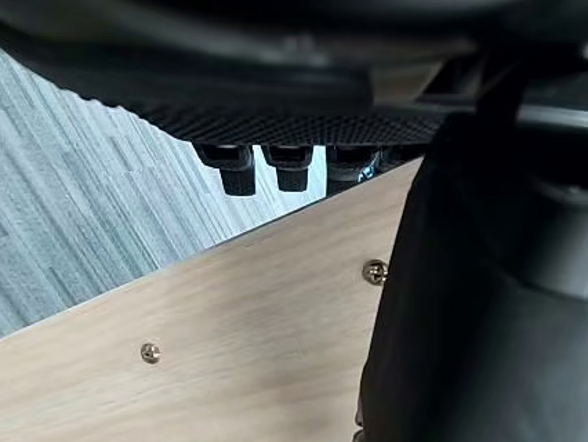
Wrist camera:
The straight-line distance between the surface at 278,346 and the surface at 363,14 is 13.0 cm.
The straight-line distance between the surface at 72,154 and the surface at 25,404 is 110.1 cm.
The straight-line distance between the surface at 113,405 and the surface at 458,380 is 17.9 cm.
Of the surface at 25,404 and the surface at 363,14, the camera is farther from the surface at 25,404.
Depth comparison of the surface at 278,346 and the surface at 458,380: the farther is the surface at 278,346.
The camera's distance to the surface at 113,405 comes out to 18.3 cm.
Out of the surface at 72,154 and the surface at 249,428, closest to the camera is the surface at 249,428.
